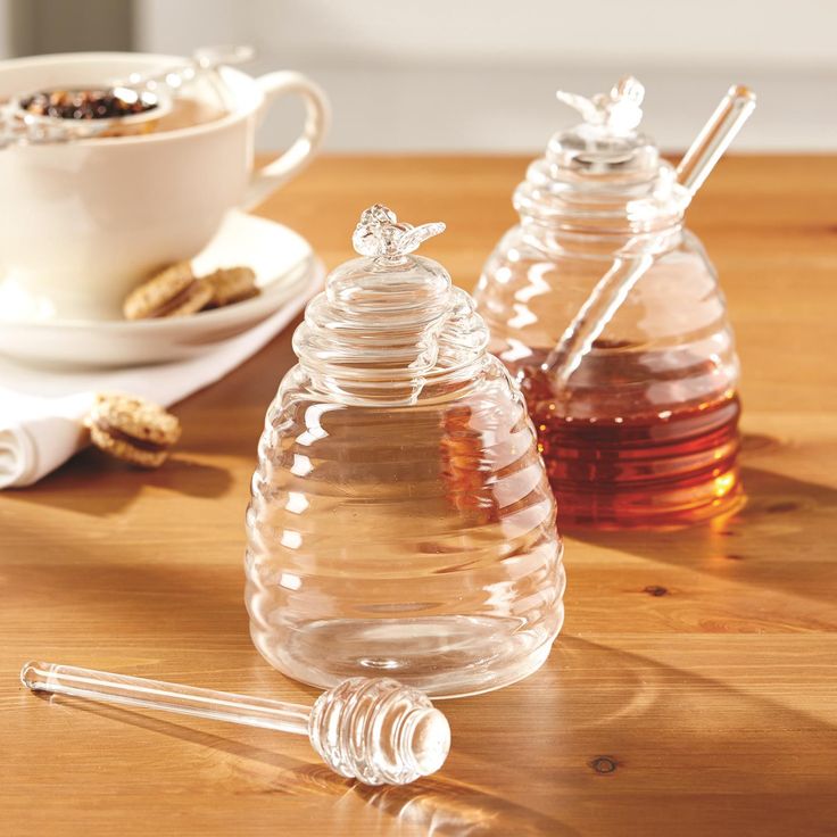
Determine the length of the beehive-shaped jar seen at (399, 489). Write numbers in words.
fourteen centimetres
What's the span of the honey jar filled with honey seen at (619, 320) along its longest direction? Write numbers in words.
fourteen centimetres
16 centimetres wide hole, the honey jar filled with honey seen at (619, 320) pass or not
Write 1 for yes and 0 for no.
1
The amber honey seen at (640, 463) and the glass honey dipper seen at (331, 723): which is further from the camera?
the amber honey
